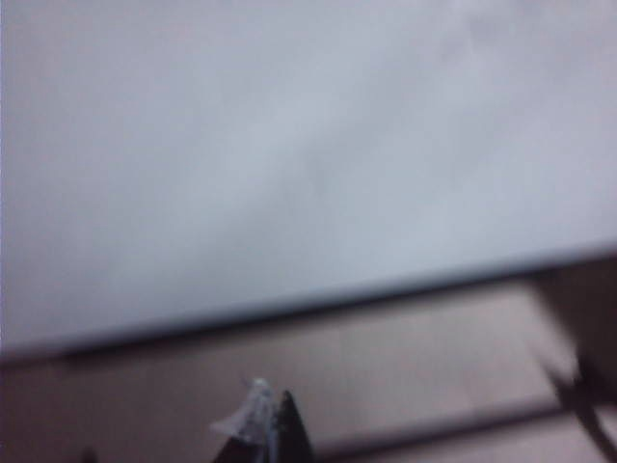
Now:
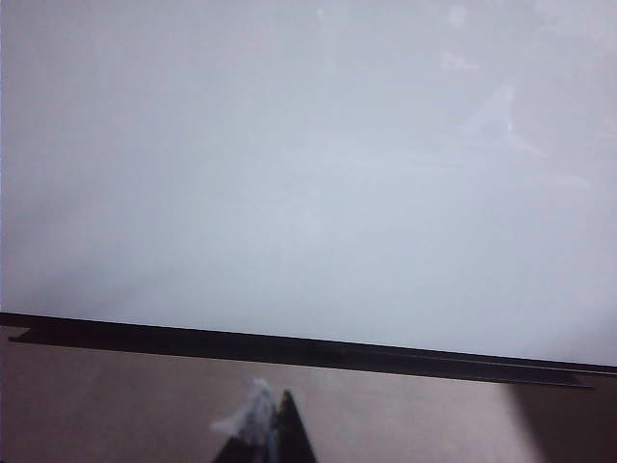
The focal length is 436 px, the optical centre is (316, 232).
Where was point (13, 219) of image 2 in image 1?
[27, 276]
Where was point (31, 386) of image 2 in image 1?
[96, 395]
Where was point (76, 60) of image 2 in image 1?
[30, 129]
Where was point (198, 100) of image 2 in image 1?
[148, 133]
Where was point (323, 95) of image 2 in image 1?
[257, 96]
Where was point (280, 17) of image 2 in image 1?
[195, 39]
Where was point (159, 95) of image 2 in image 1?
[113, 139]
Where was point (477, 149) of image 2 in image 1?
[412, 102]
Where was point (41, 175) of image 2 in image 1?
[37, 234]
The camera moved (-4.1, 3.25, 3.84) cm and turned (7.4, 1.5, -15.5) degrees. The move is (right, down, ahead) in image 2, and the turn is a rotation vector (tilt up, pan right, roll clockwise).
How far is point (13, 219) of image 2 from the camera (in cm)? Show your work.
Match in image 1: (27, 276)
Lens distortion: small
Corrected for the turn = (27, 276) rotated by (-7.4, -1.5, 15.5) degrees = (-2, 251)
Shift in y = 251 − 219 = 32 px
Pixels from centre = 251 − 232 = 19 px
Depth = (focal length × move down − pixels from centre × move ahead) ÷ shift = (436 × 3.25 − 19 × 3.84) ÷ 32 = (1417 − 72.96) ÷ 32 = 1344.04 ÷ 32 = 42.0 cm
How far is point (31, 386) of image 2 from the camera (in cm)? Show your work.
Match in image 1: (96, 395)
Lens distortion: small
Corrected for the turn = (96, 395) rotated by (-7.4, -1.5, 15.5) degrees = (24, 393)
Shift in x = 24 − 31 = -7 px, too small to triangulate
Estimated depth ≈ 125.9 cm
